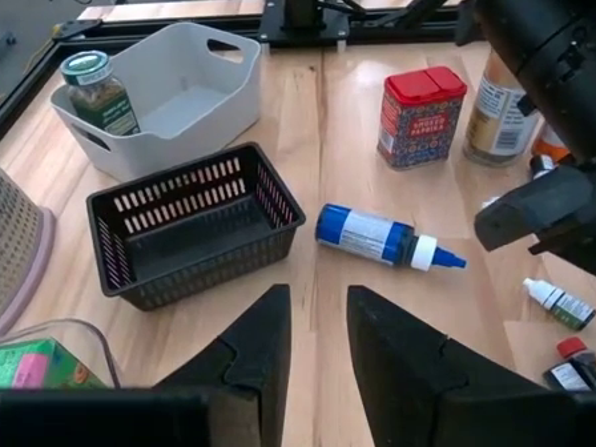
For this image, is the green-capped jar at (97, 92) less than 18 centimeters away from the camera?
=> Nope
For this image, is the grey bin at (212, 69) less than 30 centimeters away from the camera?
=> Nope
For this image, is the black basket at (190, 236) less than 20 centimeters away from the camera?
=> Nope
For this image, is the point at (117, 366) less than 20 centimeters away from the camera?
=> Nope
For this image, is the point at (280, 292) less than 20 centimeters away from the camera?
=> Yep
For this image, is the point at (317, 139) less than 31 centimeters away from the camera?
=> Nope
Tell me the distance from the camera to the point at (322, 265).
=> 36.6 centimeters
